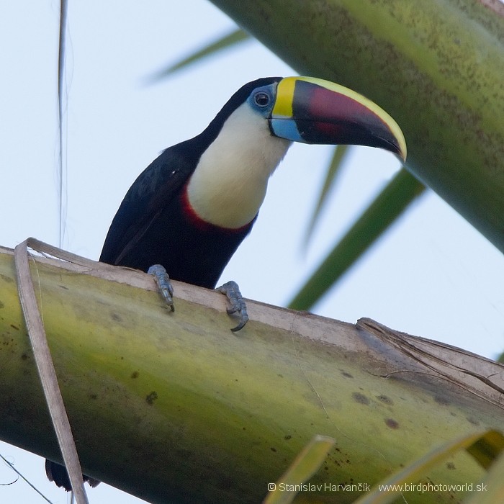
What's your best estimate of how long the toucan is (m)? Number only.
0.53
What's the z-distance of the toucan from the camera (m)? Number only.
1.35
